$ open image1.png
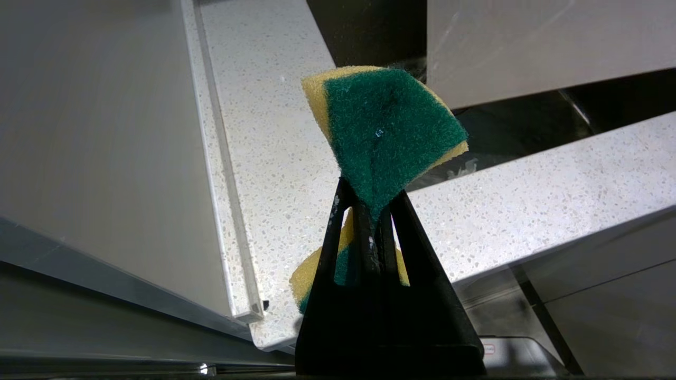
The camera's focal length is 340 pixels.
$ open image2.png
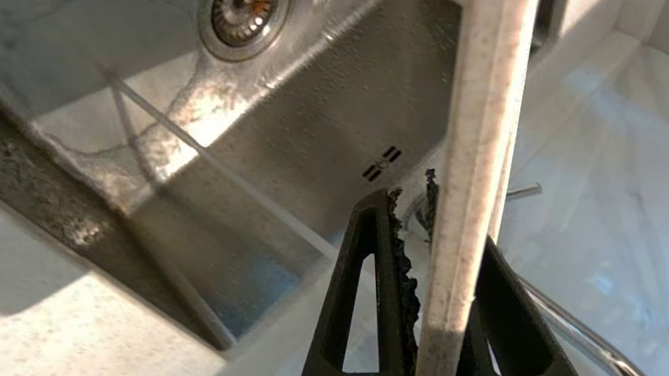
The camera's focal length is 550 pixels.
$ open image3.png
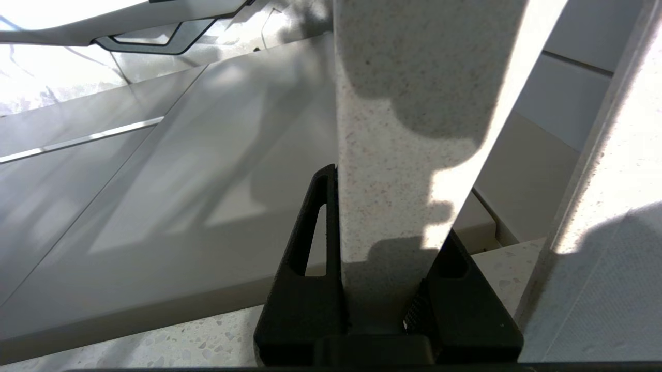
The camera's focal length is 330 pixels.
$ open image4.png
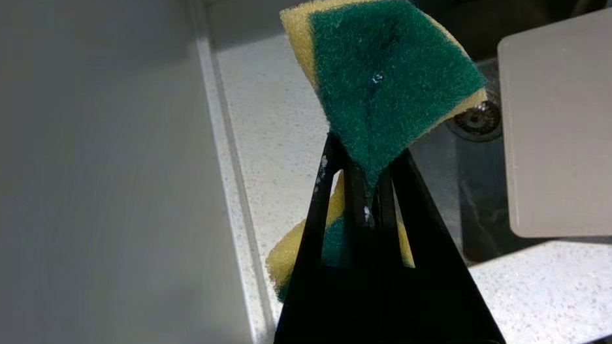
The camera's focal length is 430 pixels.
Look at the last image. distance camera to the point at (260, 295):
0.45 m.
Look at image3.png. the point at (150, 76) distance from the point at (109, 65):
0.09 m.
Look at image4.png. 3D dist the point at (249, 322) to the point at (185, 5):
0.43 m.
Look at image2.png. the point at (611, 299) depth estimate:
0.57 m.
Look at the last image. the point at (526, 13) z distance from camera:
0.73 m.
